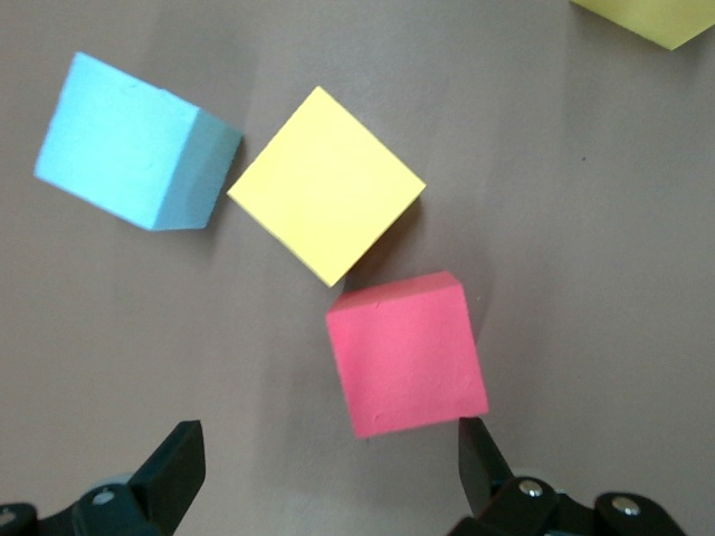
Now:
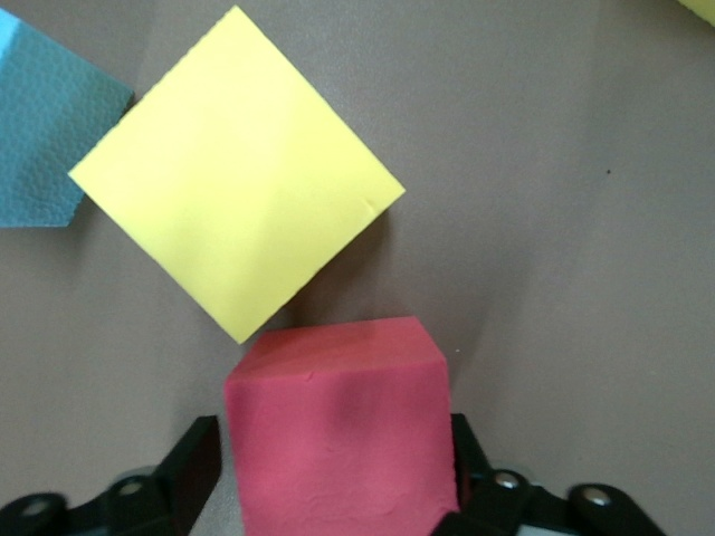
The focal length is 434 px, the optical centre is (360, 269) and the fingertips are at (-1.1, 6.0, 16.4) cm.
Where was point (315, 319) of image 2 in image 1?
[377, 278]
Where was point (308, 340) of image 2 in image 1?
[375, 289]
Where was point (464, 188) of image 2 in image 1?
[474, 180]
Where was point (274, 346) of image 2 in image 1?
[353, 294]
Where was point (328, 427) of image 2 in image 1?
[389, 333]
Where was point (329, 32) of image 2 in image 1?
[371, 80]
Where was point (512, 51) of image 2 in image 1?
[503, 79]
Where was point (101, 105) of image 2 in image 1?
[227, 146]
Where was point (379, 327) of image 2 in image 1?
[420, 280]
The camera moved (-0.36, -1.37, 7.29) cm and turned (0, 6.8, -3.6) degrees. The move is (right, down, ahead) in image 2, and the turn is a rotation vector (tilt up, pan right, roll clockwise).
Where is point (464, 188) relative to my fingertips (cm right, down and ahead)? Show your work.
Same point in image 1: (474, 180)
Lens distortion: small
Without the rotation = (474, 180) rotated by (0, -6.8, 3.6) degrees = (426, 188)
Parallax in x = 426 - 464 = -38 px
Pixels from centre = 426 - 360 = 66 px
Depth = (focal length · move right - pixels from centre · move ahead) / parallax = (434 · (-0.36) - 66 · 7.29) / (-38) = (-156.24 - 481.14) / (-38) = -637.38 / (-38) = 16.8 cm
Right of the camera = (x - centre x) · depth / focal length = (464 - 360) · 16.8 / 434 = 4.0 cm
Down from the camera = (y - centre y) · depth / focal length = (188 - 269) · 16.8 / 434 = -3.1 cm
From the fingertips = (right, down, depth) - fingertips = (4.0, -3.1, 16.8) - (-1.1, 6.0, 16.4) = (5.1, -9.1, 0.4) cm
Would the fingertips close on that exact spot? no
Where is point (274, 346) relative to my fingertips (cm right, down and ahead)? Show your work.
Same point in image 1: (353, 294)
Lens distortion: small
Without the rotation = (353, 294) rotated by (0, -6.8, 3.6) degrees = (300, 292)
Parallax in y = 292 - 346 = -54 px
Pixels from centre = 292 - 269 = 23 px
Depth = (focal length · move down - pixels from centre · move ahead) / parallax = (434 · (-1.37) - 23 · 7.29) / (-54) = (-594.58 - 167.67) / (-54) = -762.25 / (-54) = 14.1 cm
Right of the camera = (x - centre x) · depth / focal length = (274 - 360) · 14.1 / 434 = -2.8 cm
Down from the camera = (y - centre y) · depth / focal length = (346 - 269) · 14.1 / 434 = 2.5 cm
From the fingertips = (right, down, depth) - fingertips = (-2.8, 2.5, 14.1) - (-1.1, 6.0, 16.4) = (-1.7, -3.5, -2.3) cm
Would the fingertips close on that exact spot? no
